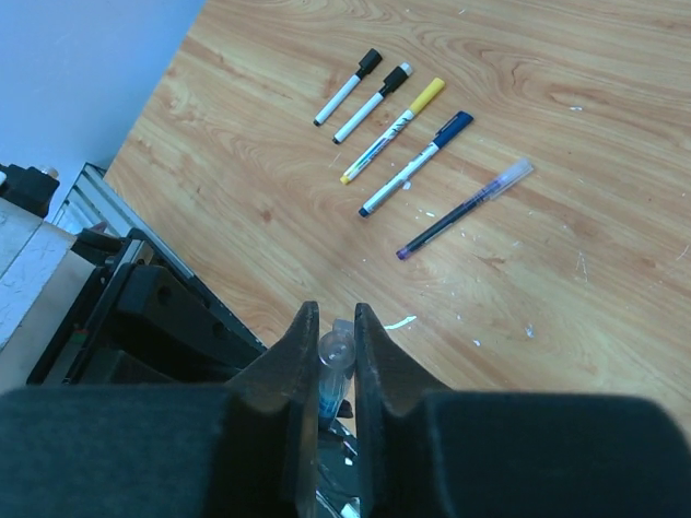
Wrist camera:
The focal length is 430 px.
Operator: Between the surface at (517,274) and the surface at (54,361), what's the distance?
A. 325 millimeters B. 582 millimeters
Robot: A
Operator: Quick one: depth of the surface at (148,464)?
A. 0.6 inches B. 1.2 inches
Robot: B
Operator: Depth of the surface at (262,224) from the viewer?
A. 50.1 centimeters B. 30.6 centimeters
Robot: A
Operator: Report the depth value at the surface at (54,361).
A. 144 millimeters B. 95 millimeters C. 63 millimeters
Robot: A
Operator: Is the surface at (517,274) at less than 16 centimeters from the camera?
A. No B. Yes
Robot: A
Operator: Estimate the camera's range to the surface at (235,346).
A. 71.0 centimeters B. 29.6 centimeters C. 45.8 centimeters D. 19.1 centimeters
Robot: D
